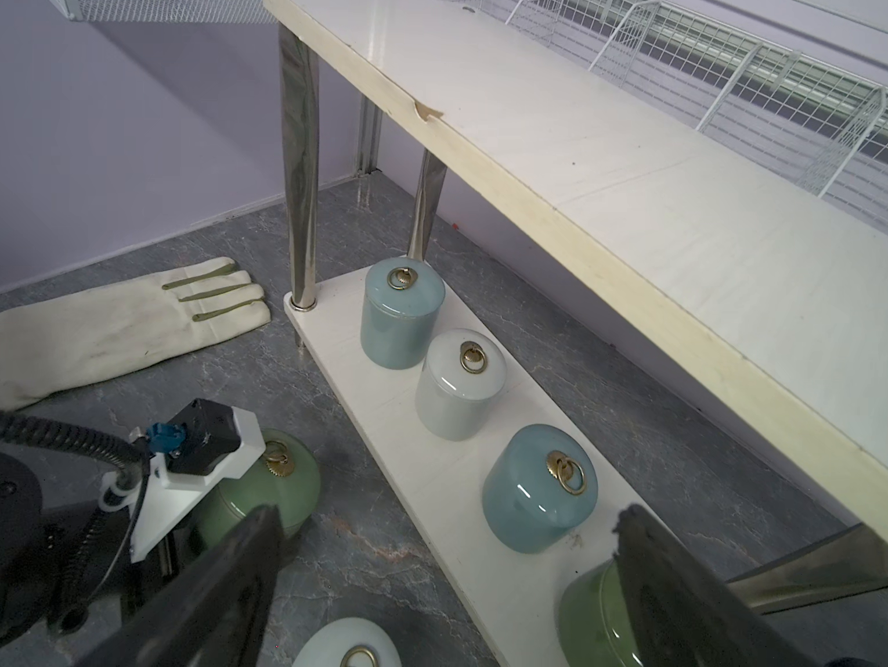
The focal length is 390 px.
Q1. Let's figure out how wide the shelved white canister at pixel (461, 386) is.
A) 66 mm B) 39 mm
A1. A) 66 mm

Q2. From the image, estimate how long the shelved white canister at pixel (461, 386) really is.
A) 50 mm B) 101 mm C) 25 mm
A2. B) 101 mm

Q3. What distance is the shelved green canister at pixel (590, 616) from the camera at?
A) 82 mm B) 264 mm C) 46 mm D) 148 mm
A3. B) 264 mm

